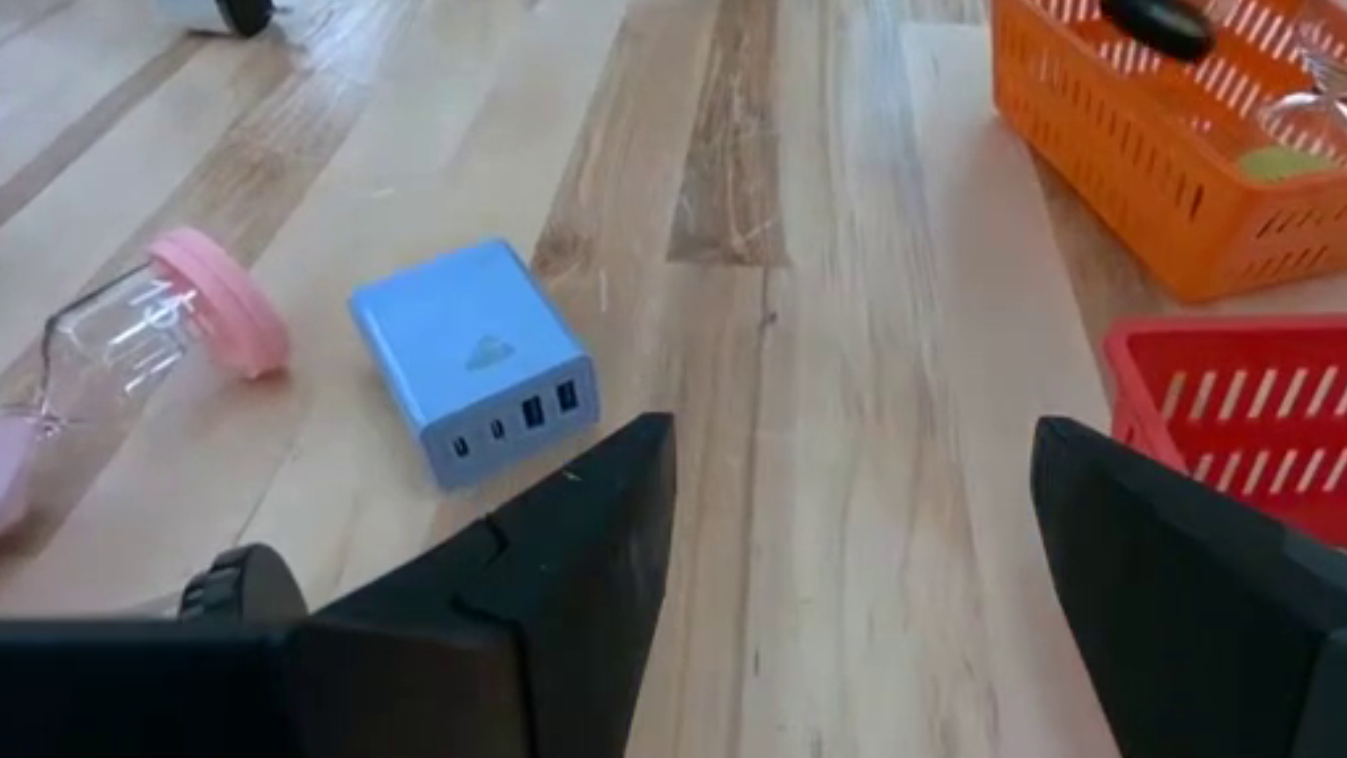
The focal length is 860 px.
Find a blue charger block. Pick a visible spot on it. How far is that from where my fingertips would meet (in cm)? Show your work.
Where the fingertips would meet: pixel (858, 448), depth ≈ 10.9 cm
Blue charger block: pixel (484, 357), depth ≈ 21.0 cm
Forward = object depth − fingertip depth = 21.0 − 10.9 = 10.1 cm
Right of the fingertips ≈ -8.2 cm
Down from the fingertips ≈ -0.5 cm
Total distance = √(forward² + right² + down²) = √(10.1² + (-8.2)² + (-0.5)²) = 13.0 cm
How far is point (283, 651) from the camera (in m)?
0.035
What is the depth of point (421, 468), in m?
0.218
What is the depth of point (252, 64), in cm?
36.3
